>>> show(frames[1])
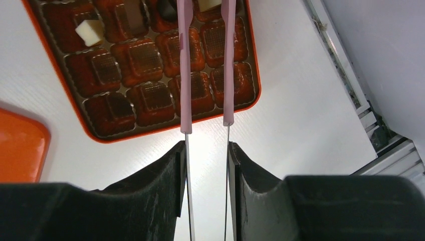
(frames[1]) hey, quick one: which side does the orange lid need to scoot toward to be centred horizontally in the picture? right
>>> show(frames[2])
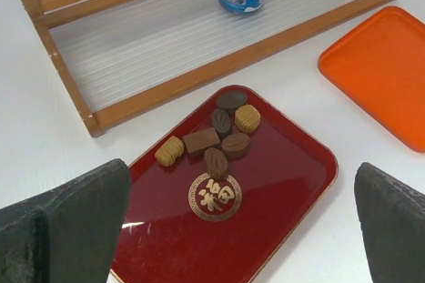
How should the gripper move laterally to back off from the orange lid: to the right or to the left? left
